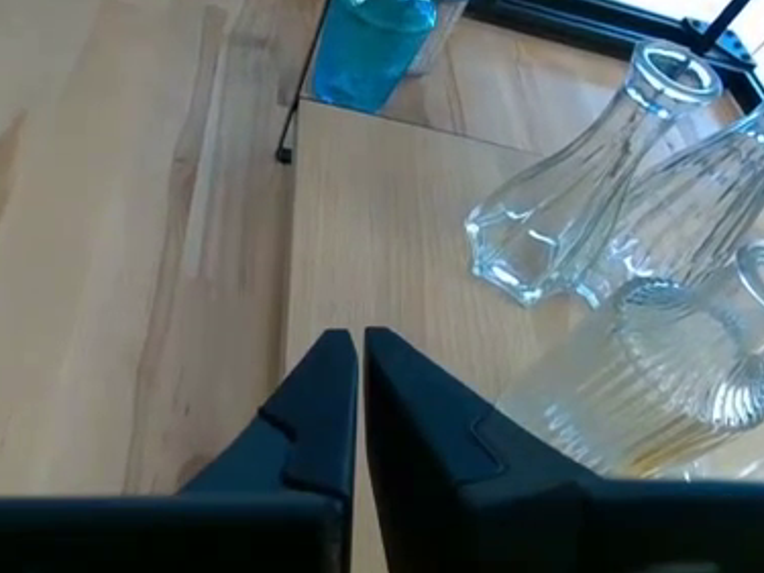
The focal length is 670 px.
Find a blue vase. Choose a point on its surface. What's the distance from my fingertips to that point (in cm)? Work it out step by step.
Where the fingertips would meet: pixel (360, 358), depth ≈ 10.9 cm
Blue vase: pixel (379, 19), depth ≈ 41.1 cm
Ahead = object depth − fingertip depth = 41.1 − 10.9 = 30.2 cm
Right of the fingertips ≈ 4.1 cm
Down from the fingertips ≈ -15.7 cm
Total distance = √(ahead² + right² + down²) = √(30.2² + 4.1² + (-15.7)²) = 34.3 cm
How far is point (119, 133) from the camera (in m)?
0.40
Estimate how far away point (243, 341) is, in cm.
33.3
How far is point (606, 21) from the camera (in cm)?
64.3
